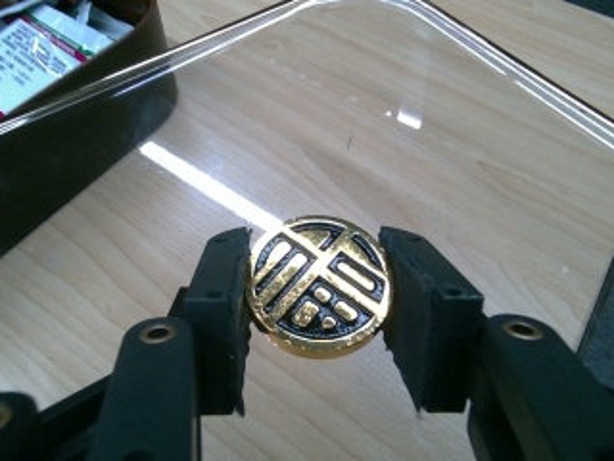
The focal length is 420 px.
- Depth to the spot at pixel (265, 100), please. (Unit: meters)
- Roughly 0.262 m
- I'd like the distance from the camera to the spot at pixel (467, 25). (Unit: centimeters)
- Roughly 31.3 cm
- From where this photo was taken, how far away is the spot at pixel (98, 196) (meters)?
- Roughly 0.218 m
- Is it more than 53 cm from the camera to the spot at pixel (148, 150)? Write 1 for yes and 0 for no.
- 0
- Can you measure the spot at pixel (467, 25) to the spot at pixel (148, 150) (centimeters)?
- Roughly 24.5 cm
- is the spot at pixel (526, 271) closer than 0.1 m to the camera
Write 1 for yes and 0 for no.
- 0
